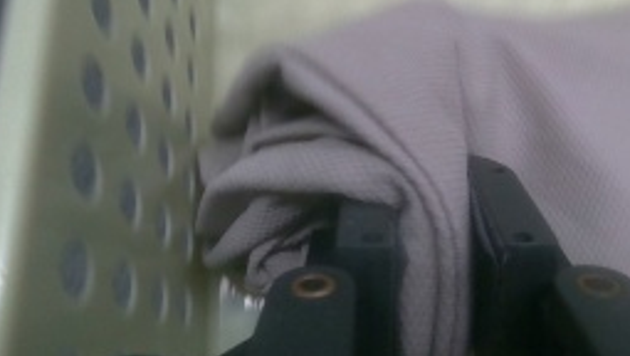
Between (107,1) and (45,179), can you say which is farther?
(107,1)

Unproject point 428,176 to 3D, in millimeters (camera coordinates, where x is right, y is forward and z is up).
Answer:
(20, 94, 0)

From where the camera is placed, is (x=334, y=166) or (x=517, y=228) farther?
(x=334, y=166)

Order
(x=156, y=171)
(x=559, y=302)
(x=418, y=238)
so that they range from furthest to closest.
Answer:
(x=156, y=171) → (x=418, y=238) → (x=559, y=302)

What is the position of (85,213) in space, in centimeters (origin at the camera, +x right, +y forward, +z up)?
(-3.5, 8.6, -0.5)

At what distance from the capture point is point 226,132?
0.131 metres

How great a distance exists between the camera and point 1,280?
0.069 metres

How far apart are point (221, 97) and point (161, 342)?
9.2 cm

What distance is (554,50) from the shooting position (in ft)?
0.475

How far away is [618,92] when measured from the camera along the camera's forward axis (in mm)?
140

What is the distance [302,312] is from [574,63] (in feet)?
0.385

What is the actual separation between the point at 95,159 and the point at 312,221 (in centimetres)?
3.8

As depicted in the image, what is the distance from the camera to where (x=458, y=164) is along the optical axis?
0.321 ft

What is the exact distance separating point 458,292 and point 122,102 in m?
0.069

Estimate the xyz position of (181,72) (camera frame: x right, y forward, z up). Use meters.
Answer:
(-0.033, 0.137, 0.026)

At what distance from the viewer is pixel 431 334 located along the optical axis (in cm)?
8.7

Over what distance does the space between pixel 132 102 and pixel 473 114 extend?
0.075 metres

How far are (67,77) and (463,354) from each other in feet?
0.247

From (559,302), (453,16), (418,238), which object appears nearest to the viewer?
(559,302)

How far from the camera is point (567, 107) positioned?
12.9 cm

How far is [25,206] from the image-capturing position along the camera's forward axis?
0.238 ft

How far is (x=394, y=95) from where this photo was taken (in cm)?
10.8

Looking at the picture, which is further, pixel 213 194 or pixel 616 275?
pixel 213 194
